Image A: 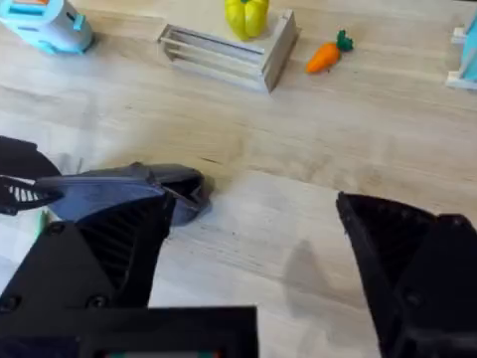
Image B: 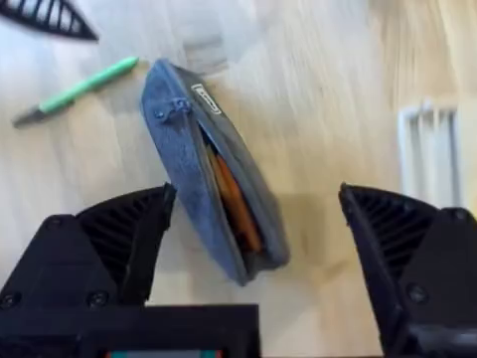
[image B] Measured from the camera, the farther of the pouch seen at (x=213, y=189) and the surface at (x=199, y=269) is the surface at (x=199, y=269).
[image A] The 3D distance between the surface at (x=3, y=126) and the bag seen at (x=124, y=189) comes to 35.7 centimetres.
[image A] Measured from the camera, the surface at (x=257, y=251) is 48.6 centimetres away.
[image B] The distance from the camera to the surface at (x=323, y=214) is 42.2 centimetres.
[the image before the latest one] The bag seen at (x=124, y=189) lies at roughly 46.4 centimetres from the camera.
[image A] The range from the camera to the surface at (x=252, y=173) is 51.7 centimetres.
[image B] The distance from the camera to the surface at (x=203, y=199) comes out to 34.5 centimetres.
